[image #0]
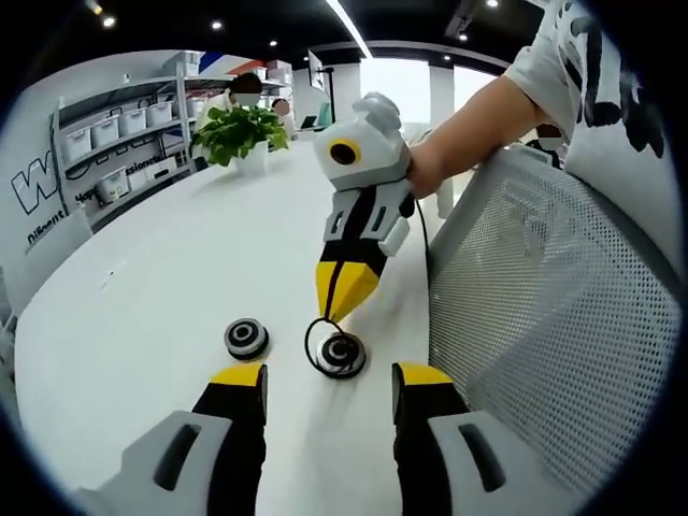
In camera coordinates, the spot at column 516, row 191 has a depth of 188 millimetres.
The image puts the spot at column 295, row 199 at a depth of 519 millimetres.
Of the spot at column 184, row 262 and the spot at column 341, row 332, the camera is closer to the spot at column 341, row 332.
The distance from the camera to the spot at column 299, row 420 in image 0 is 145 millimetres.
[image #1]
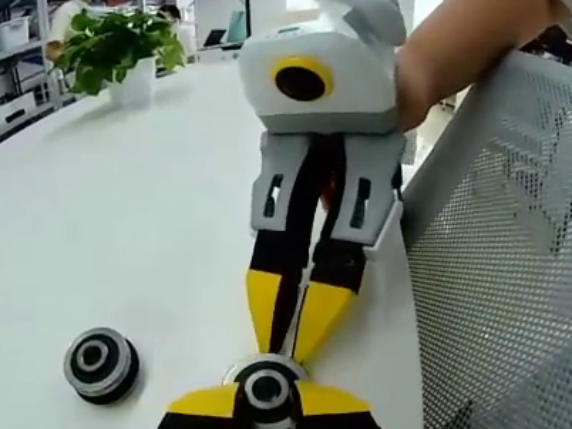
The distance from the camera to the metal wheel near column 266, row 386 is 119 millimetres.
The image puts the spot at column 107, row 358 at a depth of 119 millimetres.
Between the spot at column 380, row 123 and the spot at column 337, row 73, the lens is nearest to the spot at column 337, row 73.
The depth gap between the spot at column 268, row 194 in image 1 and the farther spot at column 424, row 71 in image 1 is 32 millimetres.
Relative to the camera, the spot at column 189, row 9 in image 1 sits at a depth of 3610 millimetres.
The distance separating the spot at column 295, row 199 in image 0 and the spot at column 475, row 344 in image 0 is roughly 470 millimetres.
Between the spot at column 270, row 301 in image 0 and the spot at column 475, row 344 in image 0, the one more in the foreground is the spot at column 475, row 344 in image 0.
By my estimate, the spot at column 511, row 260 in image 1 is 158 millimetres from the camera.
